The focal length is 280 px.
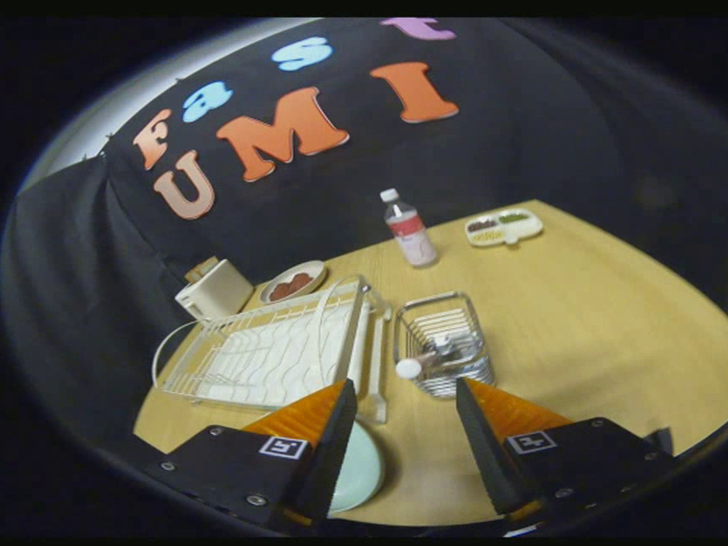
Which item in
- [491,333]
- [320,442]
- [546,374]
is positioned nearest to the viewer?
[320,442]

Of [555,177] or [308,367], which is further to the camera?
[555,177]

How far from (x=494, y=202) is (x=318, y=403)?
2.223 ft

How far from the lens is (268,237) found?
2.648 ft

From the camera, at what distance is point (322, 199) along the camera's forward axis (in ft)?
2.33

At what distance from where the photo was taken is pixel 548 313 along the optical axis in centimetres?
29.1

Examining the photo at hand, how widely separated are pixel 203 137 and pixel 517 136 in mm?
864

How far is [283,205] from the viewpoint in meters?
0.74

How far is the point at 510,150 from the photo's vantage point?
1.799ft

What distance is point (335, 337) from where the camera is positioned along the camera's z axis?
427 mm

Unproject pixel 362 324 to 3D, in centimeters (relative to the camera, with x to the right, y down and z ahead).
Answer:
(-0.3, 8.5, 39.5)

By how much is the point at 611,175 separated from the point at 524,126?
266mm

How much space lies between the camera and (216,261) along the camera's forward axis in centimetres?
73.9

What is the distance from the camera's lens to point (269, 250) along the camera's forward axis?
2.732 ft

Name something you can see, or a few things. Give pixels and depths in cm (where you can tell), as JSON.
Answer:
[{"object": "red label", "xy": [408, 228], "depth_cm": 46.3}, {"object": "pale green plate", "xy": [358, 471], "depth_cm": 20.1}, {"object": "wooden table", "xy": [606, 346], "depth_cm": 20.5}, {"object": "divided snack tray", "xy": [504, 227], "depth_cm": 48.4}, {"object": "white wire dish rack", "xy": [267, 350]}, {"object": "white toaster", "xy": [213, 290], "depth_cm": 66.1}]

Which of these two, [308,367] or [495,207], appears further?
[495,207]

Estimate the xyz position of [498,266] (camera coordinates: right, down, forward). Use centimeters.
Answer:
(21.8, -1.5, 41.8)

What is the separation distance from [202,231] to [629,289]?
1109mm
